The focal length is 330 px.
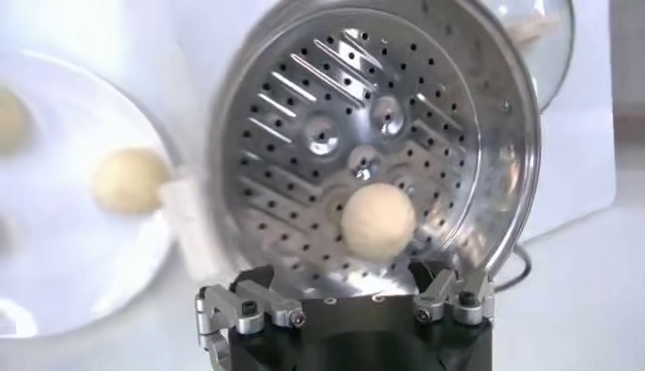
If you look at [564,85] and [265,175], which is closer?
[265,175]

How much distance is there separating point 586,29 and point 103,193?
0.790 metres

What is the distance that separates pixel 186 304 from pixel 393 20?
0.442 m

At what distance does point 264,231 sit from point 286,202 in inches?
1.37

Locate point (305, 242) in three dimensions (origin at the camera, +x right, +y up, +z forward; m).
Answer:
(-0.019, -0.050, 0.331)

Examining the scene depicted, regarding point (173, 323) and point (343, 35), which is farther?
point (173, 323)

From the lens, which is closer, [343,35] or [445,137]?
[343,35]

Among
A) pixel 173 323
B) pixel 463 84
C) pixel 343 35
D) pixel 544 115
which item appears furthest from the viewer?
pixel 544 115

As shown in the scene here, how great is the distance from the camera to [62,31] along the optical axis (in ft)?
1.194

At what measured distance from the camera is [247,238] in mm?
313

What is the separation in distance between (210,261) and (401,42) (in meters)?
0.268

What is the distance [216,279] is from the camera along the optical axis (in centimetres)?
27.0

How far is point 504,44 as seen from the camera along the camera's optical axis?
0.282 meters

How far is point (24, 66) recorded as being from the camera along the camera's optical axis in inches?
13.89

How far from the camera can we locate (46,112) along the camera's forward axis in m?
0.370

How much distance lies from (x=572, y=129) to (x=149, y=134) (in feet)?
2.285

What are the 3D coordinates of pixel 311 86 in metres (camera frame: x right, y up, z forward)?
(-0.012, 0.097, 0.305)

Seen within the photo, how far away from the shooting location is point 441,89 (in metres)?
0.350

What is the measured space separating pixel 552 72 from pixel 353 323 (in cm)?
61.3

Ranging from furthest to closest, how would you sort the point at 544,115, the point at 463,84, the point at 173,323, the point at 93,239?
the point at 544,115, the point at 173,323, the point at 93,239, the point at 463,84

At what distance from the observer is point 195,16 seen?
1.308ft

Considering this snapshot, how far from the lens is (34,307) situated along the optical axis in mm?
407

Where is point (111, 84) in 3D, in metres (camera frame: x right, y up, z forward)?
(-0.252, 0.126, 0.387)
